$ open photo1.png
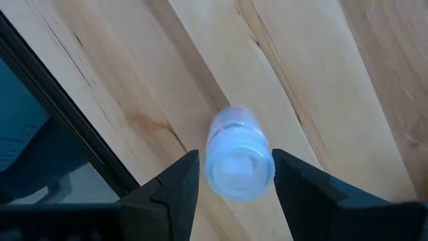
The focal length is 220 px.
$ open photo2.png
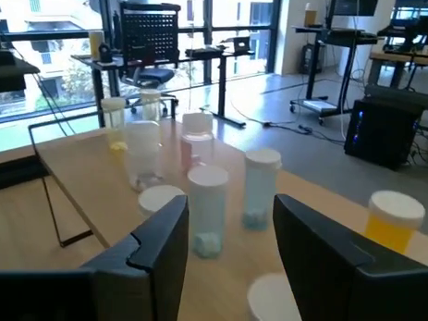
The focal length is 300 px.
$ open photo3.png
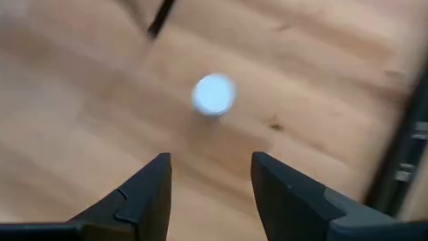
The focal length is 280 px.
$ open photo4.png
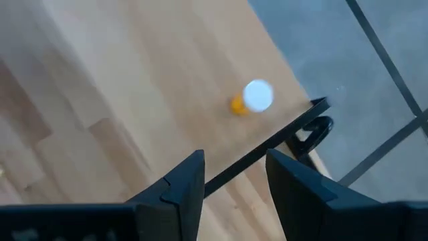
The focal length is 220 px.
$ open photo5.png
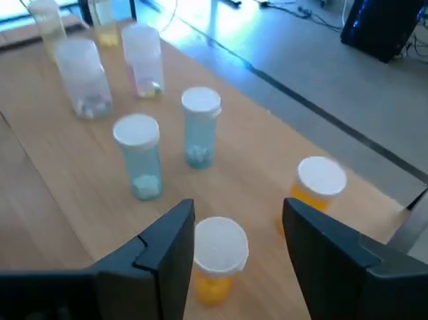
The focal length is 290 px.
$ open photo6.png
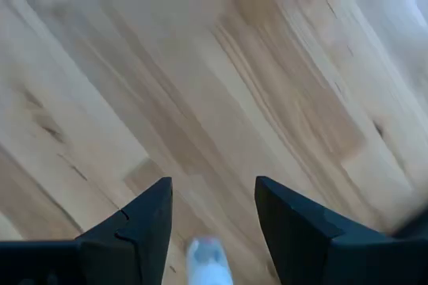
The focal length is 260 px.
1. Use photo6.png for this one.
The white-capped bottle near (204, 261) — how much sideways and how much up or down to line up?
0.2 centimetres to the left / 10.0 centimetres down.
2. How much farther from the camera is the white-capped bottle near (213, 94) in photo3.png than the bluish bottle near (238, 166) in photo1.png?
10.2 centimetres.
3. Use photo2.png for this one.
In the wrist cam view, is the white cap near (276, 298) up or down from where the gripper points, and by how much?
9.2 centimetres down.
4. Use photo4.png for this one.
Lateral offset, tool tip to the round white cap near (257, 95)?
2.3 centimetres to the right.
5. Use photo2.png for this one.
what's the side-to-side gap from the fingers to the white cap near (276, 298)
3.2 centimetres to the right.
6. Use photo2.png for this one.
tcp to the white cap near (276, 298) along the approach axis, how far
4.5 centimetres.
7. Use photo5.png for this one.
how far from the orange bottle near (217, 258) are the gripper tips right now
2.8 centimetres.
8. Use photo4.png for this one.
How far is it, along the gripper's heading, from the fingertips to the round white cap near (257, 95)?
8.6 centimetres.
